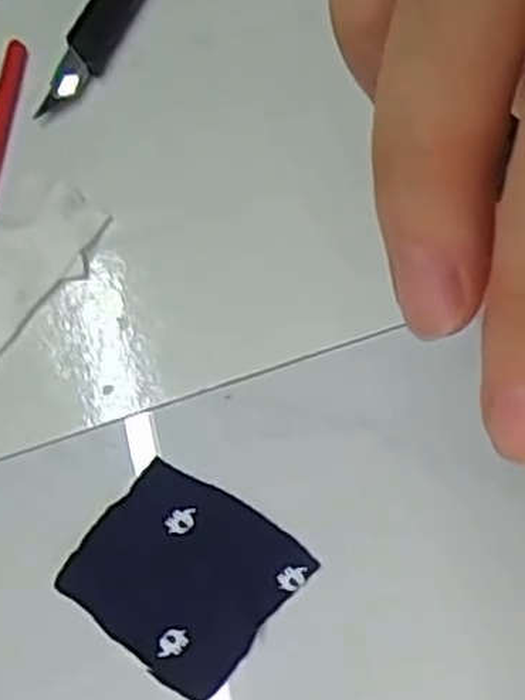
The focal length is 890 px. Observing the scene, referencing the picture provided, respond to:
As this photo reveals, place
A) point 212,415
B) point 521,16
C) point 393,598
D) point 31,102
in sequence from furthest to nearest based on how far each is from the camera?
point 31,102 > point 212,415 > point 393,598 > point 521,16

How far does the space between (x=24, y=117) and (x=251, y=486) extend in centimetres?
15.6

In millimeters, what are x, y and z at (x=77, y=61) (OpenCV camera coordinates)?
(-66, -103, 334)

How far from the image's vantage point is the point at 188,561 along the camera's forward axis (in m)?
0.275

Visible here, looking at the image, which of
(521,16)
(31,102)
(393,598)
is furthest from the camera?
(31,102)

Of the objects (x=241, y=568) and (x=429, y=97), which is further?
(x=241, y=568)

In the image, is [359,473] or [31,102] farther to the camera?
[31,102]

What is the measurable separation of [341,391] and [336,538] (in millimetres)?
49

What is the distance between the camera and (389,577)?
0.267m

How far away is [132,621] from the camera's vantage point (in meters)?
0.269

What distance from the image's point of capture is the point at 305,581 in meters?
0.270

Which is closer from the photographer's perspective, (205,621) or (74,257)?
(205,621)

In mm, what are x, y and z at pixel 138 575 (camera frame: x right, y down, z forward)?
(-38, 70, 274)

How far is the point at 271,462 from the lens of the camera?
0.286 meters

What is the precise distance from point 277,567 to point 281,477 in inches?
1.13

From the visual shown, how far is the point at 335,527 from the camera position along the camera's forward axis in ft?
0.904

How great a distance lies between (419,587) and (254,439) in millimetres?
71

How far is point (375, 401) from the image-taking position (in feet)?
0.947

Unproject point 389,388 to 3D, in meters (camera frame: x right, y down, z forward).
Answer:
(0.042, 0.013, 0.289)

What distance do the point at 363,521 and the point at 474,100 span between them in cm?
19.7

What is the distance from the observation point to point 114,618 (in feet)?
0.885

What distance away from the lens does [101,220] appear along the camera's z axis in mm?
315
